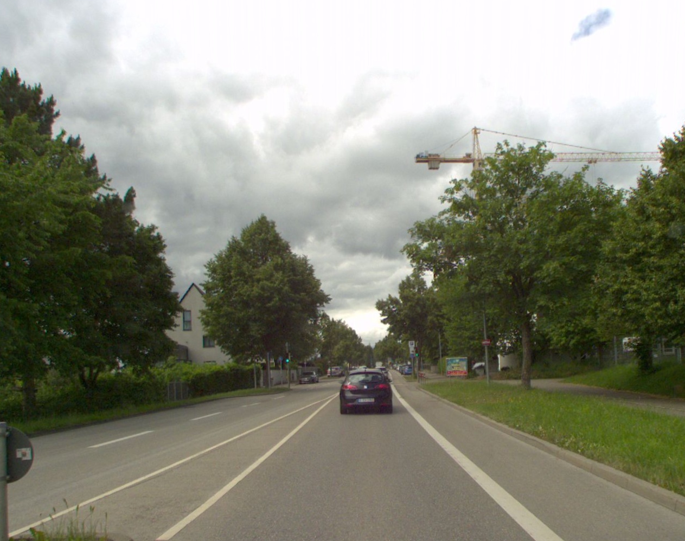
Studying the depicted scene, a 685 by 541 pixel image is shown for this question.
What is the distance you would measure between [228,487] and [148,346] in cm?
2360

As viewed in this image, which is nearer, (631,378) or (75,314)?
(75,314)

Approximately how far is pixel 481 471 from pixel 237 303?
3440cm

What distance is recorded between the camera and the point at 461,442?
31.9 feet

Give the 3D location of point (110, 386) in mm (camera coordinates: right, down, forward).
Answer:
(-13137, 6505, 29617)

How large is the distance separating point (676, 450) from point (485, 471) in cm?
254

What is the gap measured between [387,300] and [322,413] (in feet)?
127

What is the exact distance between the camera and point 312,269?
41.3m

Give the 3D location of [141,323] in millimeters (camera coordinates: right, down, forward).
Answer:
(-11164, 2984, 29584)

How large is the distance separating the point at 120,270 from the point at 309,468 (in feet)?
60.1

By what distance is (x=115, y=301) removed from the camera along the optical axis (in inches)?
1053

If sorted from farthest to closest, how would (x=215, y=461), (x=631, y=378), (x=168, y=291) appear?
(x=168, y=291) → (x=631, y=378) → (x=215, y=461)

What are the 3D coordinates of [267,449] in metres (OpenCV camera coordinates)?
(-1.38, 3.24, 9.32)

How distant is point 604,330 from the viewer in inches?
1108

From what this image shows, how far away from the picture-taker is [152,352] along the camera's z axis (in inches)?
1150

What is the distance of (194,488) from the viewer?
20.8 feet

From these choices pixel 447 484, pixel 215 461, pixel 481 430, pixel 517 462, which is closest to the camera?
pixel 447 484

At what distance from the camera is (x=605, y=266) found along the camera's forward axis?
20988 mm

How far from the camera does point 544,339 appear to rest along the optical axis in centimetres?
4507

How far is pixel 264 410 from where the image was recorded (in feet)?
62.3

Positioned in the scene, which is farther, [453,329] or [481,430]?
[453,329]

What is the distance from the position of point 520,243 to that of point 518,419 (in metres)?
10.8

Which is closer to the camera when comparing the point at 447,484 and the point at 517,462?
the point at 447,484
